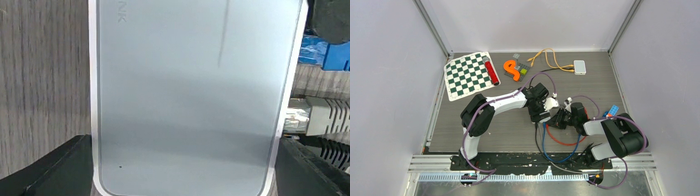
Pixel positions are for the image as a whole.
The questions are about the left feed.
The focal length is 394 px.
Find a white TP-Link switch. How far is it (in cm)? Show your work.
Location: (195, 58)
Endpoints: (90, 59), (294, 74)
Size in pixels = sqrt((294 - 90)^2 + (74 - 59)^2) = 205 px
Real size: about 6.9 cm
Depth = focal length * real size / size in pixels = 394 * 6.9 / 205 = 13.3 cm
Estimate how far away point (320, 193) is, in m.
0.09
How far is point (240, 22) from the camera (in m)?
0.12
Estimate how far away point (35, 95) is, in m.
0.16
